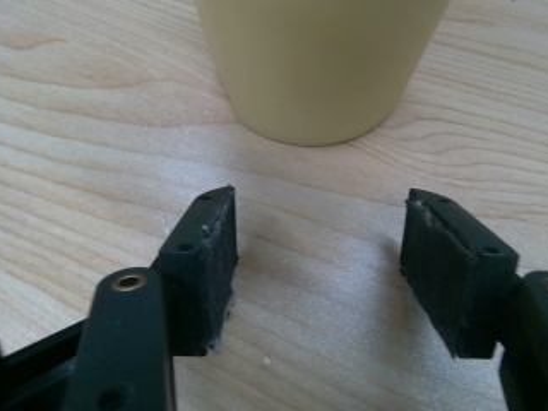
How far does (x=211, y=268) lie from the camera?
7.2cm

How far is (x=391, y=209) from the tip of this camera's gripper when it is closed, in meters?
0.024

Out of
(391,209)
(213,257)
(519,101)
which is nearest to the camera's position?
(213,257)

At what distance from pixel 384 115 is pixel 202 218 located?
0.260ft

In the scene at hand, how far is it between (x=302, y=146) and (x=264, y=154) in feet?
0.044

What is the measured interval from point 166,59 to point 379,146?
0.093 metres

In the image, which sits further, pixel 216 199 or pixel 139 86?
pixel 139 86

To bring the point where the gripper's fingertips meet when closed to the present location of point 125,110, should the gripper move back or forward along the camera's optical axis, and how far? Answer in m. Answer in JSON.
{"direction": "forward", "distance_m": 0.028}

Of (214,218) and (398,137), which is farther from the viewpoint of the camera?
(398,137)

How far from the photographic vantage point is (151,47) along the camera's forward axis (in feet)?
0.515

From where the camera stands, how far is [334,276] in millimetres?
106

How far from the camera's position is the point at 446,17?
16.2cm

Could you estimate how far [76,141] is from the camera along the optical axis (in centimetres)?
13.4

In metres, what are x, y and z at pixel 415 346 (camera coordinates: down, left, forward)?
(0.037, -0.037, 0.096)

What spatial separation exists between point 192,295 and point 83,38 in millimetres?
143

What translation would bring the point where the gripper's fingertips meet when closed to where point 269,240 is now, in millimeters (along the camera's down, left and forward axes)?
(4, 15, 0)

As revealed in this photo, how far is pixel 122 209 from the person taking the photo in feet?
0.391

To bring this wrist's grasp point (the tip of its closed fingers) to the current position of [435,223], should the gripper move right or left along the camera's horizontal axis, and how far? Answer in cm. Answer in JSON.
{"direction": "right", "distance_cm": 2.1}

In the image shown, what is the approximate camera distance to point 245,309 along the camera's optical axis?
0.336 feet

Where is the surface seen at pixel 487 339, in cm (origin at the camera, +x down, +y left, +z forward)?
(2.6, -4.1, 6.9)

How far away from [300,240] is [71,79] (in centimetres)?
11.3

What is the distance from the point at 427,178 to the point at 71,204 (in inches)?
4.55

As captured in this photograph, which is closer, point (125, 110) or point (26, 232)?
point (26, 232)

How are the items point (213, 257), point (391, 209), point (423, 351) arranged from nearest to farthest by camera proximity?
point (213, 257) → point (423, 351) → point (391, 209)

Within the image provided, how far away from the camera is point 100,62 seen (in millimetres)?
154

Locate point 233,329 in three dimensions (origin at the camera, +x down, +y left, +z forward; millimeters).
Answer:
(33, 11, 100)

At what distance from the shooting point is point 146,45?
158mm
